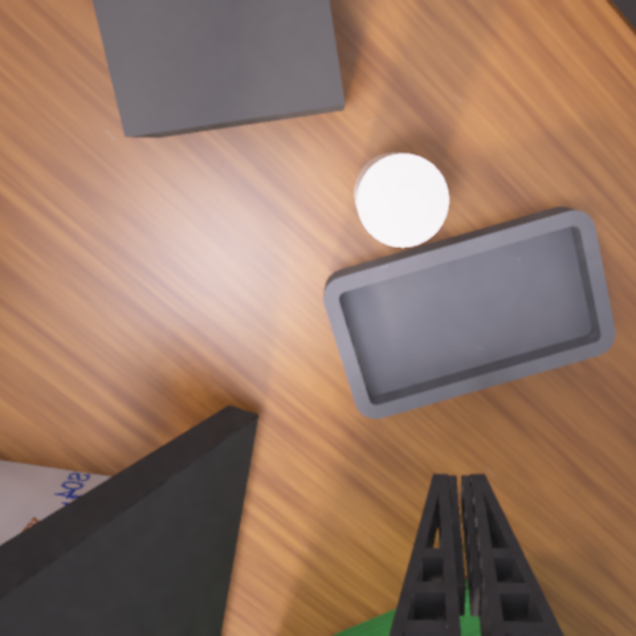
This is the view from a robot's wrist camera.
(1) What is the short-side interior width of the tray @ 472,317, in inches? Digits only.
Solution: 1.4
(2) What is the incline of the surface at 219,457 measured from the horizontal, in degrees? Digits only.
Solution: 70
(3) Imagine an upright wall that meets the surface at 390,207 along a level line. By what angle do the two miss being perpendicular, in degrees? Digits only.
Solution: 0
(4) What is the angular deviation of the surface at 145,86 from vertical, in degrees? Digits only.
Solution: 90
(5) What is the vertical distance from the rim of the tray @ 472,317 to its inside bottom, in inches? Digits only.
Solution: 0.3
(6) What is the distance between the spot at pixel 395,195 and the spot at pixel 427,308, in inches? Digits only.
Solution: 1.8
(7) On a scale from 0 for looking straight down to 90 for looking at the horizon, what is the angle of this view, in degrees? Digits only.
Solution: 15
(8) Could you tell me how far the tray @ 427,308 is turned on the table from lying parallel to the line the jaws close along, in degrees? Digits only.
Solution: 15
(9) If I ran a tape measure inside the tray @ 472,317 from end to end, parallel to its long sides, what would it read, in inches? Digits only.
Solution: 2.9
